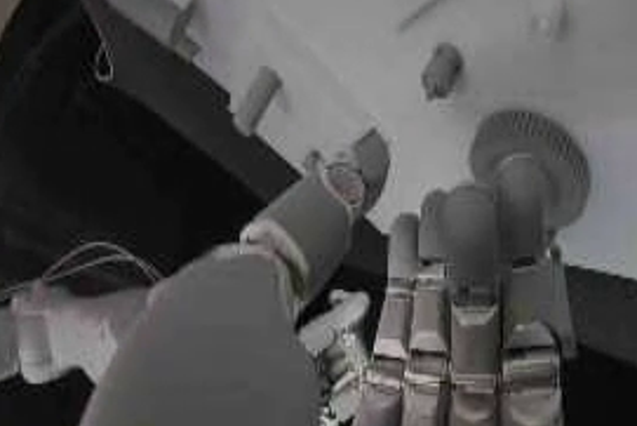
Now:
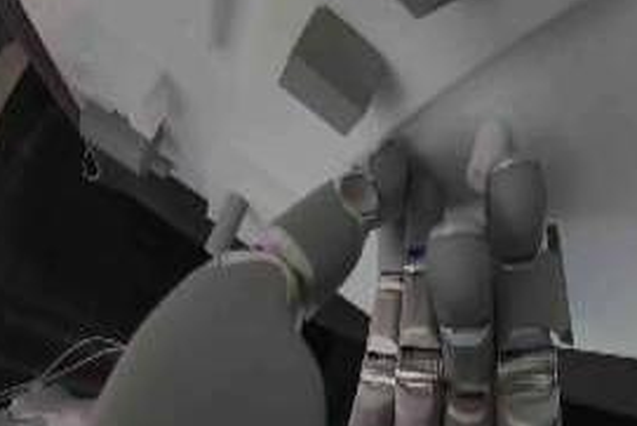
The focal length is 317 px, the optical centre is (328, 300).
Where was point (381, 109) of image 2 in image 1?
out of view
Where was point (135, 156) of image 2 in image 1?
[165, 27]
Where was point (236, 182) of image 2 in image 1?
[270, 59]
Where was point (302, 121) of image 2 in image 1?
out of view
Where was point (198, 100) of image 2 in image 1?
out of view
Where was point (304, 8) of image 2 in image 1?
out of view
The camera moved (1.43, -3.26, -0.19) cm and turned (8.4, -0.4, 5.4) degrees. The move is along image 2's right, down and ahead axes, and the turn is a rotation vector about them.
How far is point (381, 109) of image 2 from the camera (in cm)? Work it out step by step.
In image 1: out of view, so can't triangulate
Depth ≈ 8.9 cm
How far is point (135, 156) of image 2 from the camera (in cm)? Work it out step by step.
In image 1: (165, 27)
Lens distortion: too large to triangulate
Depth ≈ 19.0 cm
